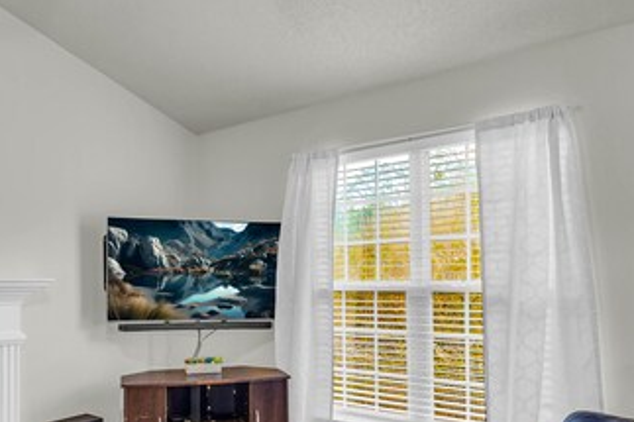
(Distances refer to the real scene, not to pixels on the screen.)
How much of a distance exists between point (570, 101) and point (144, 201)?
280 centimetres

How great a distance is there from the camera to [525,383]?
106 inches

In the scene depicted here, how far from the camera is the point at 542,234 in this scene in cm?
279

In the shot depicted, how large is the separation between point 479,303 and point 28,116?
3.00m

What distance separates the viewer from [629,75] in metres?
2.79

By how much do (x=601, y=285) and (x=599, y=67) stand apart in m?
1.09

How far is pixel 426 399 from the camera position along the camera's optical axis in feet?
10.3

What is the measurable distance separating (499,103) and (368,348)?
66.3 inches

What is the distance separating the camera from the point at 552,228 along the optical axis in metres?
2.76

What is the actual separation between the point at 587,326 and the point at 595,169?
79 centimetres

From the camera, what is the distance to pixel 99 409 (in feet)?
10.7

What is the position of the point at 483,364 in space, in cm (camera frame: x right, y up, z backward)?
(93, -89, -293)

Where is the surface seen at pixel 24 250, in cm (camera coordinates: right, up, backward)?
(-184, -25, -293)

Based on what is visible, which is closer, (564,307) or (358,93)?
(564,307)

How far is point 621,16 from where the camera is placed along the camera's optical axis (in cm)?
277

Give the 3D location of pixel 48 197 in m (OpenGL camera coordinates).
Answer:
(-1.77, 0.09, -3.11)

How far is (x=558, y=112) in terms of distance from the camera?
9.40ft

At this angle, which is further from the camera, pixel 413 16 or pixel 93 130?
pixel 93 130

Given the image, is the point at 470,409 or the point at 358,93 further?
the point at 358,93

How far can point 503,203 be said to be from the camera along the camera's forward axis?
9.62 feet

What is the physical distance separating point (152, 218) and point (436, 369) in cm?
217
